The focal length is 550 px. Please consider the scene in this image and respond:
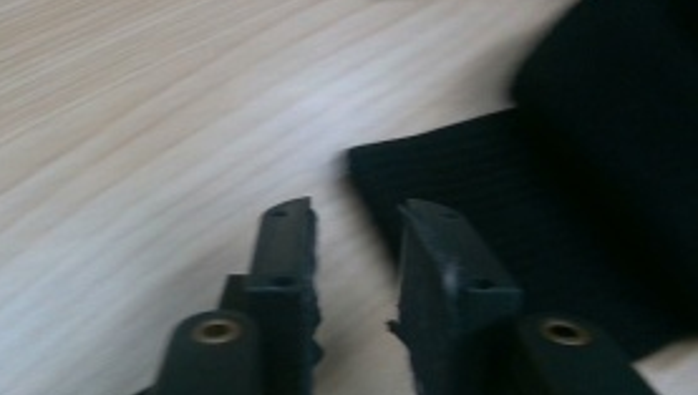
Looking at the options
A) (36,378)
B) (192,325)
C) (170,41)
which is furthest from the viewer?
(170,41)

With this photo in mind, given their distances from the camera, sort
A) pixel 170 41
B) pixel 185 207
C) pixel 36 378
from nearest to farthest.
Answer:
pixel 36 378, pixel 185 207, pixel 170 41

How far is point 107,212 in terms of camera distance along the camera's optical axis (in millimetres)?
127

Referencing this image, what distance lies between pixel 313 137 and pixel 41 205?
7.0cm

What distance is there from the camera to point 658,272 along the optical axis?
14.1 centimetres

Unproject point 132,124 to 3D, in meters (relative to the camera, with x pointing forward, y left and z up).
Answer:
(0.140, 0.057, 0.019)

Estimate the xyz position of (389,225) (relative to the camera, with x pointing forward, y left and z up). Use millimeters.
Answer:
(135, -10, -7)

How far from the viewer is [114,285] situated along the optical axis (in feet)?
0.393

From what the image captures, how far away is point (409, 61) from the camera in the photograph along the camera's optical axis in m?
0.167

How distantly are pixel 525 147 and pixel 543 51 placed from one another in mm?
26

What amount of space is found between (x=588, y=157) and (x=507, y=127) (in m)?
0.023

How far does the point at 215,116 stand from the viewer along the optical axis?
14.5 centimetres

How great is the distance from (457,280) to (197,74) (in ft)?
0.345

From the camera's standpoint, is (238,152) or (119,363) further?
(238,152)

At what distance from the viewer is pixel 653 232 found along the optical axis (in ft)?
0.457

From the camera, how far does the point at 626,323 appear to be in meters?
0.134

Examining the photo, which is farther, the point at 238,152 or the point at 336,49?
the point at 336,49

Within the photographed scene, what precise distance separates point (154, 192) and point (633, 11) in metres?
0.128

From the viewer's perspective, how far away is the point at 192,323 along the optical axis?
0.070 m

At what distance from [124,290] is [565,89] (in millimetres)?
122

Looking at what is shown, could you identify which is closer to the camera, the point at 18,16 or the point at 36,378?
the point at 36,378

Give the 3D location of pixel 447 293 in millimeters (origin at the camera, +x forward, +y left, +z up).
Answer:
(75, -13, -13)

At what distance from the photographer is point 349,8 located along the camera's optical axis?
0.173 meters
